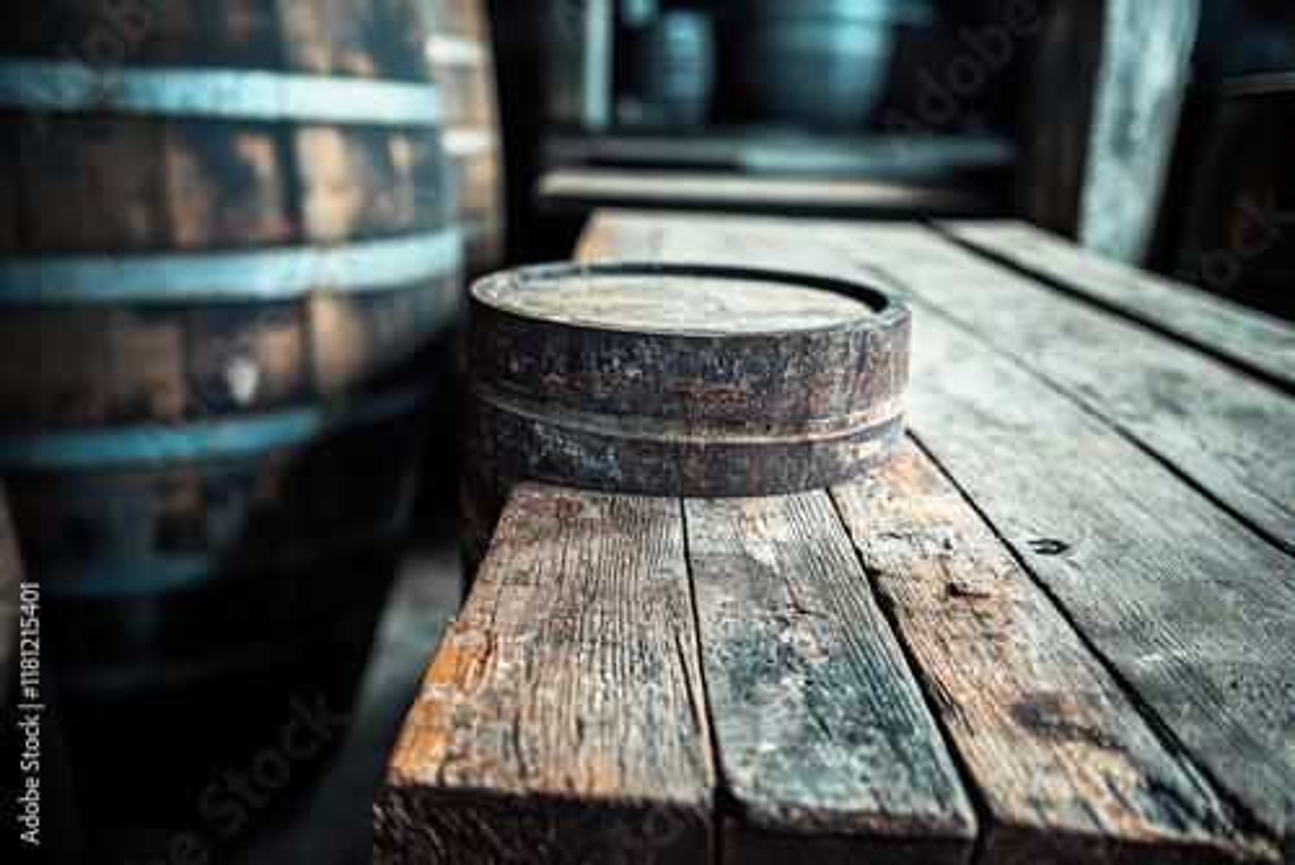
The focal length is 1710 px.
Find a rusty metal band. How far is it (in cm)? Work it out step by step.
Pixel: (690, 428)
Endpoints: (472, 392), (902, 413)
Size in pixels = sqrt((902 - 472)^2 + (413 - 392)^2) = 431 px
Actual size ≈ 30.0 cm
Depth = focal length * actual size / size in pixels = 1710 * 30.0 / 431 = 119.0 cm
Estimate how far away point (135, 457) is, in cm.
171.6
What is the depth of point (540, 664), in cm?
99.7
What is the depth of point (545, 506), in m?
1.189
